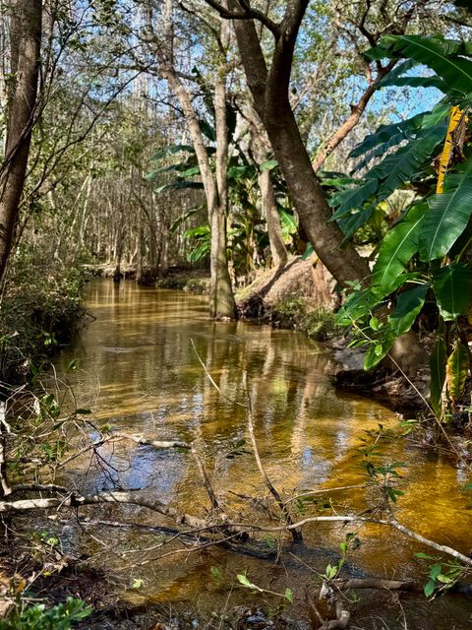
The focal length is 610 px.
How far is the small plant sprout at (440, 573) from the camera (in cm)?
285.7
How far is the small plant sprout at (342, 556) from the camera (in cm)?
286.8
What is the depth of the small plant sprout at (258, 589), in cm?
258.3
